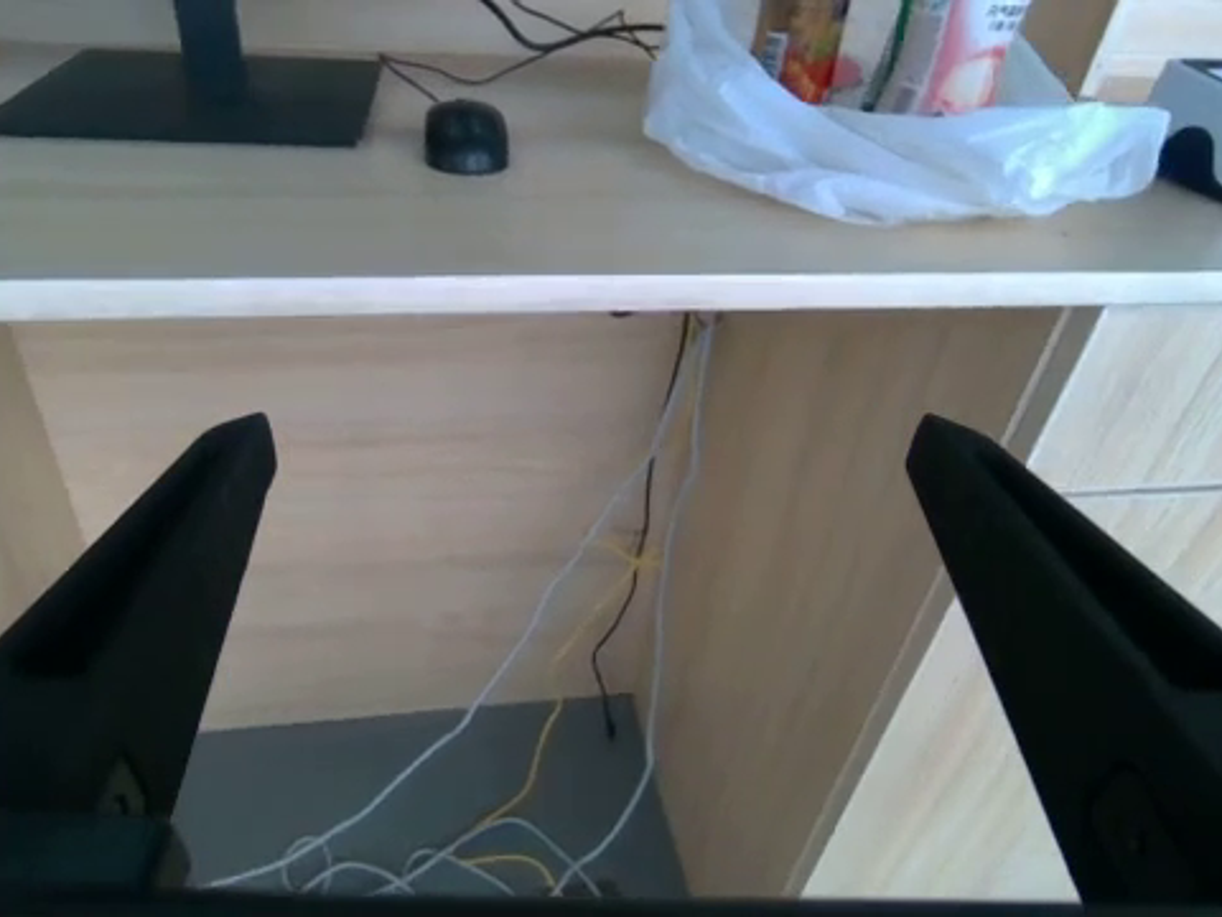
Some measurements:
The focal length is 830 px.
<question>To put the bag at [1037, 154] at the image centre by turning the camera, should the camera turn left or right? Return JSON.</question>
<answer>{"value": "right"}</answer>
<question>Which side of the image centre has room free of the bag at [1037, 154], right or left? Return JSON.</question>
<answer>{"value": "left"}</answer>
